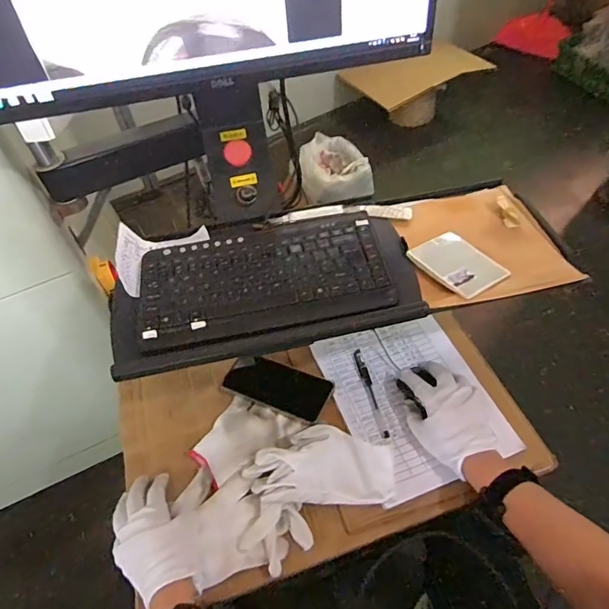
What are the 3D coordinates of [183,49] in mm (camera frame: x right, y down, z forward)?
(-140, -294, 518)

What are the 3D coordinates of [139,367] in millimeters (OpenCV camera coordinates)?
(-187, 72, 511)

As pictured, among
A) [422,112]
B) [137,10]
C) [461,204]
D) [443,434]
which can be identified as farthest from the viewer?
[422,112]

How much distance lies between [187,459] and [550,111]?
1.981 metres

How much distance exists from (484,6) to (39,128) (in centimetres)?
222.5

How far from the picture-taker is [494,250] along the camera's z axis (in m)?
0.604

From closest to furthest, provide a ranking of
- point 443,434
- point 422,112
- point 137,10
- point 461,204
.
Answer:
point 137,10 → point 443,434 → point 461,204 → point 422,112

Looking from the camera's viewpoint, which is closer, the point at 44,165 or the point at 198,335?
the point at 198,335

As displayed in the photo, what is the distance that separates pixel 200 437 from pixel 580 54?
2.391 meters

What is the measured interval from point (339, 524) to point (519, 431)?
0.928 ft

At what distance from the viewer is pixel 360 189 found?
5.622 ft

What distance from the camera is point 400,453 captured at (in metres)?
0.613

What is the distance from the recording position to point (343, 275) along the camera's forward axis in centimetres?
56.2

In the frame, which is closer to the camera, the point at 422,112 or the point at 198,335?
the point at 198,335

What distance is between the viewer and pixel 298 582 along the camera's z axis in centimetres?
53.6

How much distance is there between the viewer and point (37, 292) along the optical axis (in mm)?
771

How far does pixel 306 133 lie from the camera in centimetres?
195.2

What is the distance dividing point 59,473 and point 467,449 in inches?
34.96

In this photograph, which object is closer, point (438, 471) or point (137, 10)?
point (137, 10)

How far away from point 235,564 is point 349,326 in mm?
317

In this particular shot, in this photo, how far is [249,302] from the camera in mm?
547

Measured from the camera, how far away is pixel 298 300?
54.6 cm

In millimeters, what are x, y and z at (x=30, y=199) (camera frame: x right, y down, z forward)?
(-409, -157, 672)
